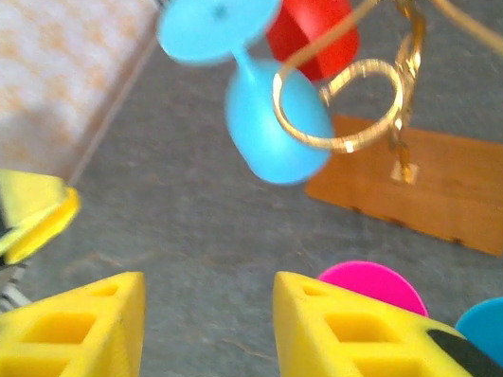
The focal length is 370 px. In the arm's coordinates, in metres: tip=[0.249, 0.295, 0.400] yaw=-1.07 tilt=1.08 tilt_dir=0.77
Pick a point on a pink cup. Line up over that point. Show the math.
Pink cup: pixel (368, 278)
Going straight down, the gripper lands at: (373, 360)
Offset right in the image ≈ 0.022 m
Offset up in the image ≈ 0.049 m
Image right, in the arm's axes = (cos(yaw), sin(yaw)) = (cos(-1.07), sin(-1.07)) = (0.480, -0.877)
Image up, in the arm's axes = (-sin(yaw), cos(yaw)) = (0.877, 0.480)
Move = offset right * image right + offset up * image up = 0.022 * (0.480, -0.877) + 0.049 * (0.877, 0.480) = (0.054, 0.004) m
Target = tip + move = (0.249, 0.295) + (0.054, 0.004) = (0.303, 0.299) m
Length of the move = sqrt(0.054^2 + 0.004^2) = 0.054 m
Lined up before moving (within 0.02 m)? 0.054 >= 0.02, so no
